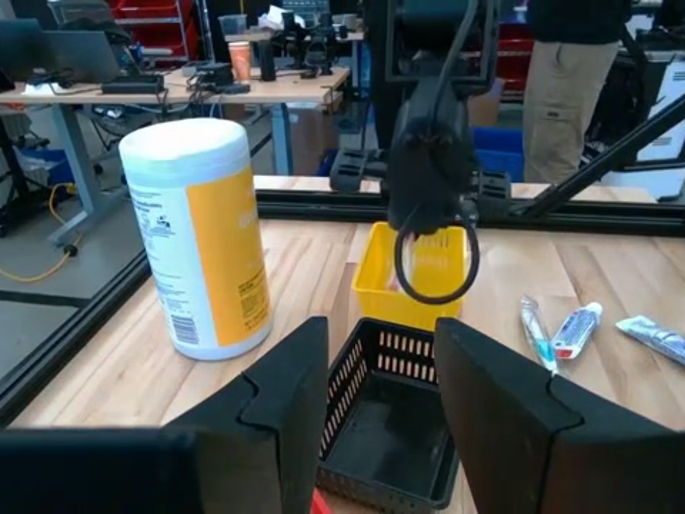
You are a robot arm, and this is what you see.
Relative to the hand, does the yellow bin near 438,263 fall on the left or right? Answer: right
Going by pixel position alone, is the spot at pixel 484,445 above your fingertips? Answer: no
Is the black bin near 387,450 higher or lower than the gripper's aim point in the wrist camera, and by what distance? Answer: 20.9 centimetres down
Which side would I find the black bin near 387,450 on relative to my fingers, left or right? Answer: right
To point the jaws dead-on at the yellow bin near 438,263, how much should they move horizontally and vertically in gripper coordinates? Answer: 10.1 centimetres right / 13.1 centimetres down
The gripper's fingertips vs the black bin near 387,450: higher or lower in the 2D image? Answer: higher
